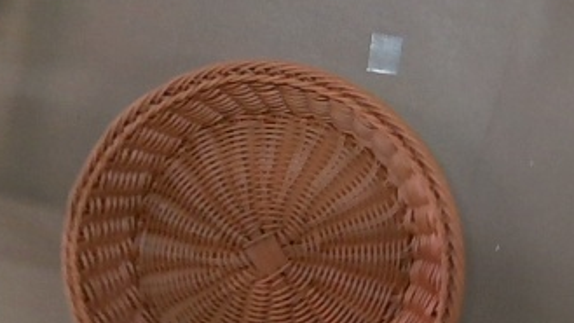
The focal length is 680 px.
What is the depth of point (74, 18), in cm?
54.8
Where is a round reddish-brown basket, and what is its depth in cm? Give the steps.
Location: (264, 236)
Edge pixels: (63, 261), (463, 261)
Size in the image = 463 - 63 = 400 px
True size ≈ 29.2 cm
Distance from the camera = focal length * true size / size in the image = 680 * 29.2 / 400 = 49.6 cm
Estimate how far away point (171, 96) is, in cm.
48.8
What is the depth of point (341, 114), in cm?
50.3
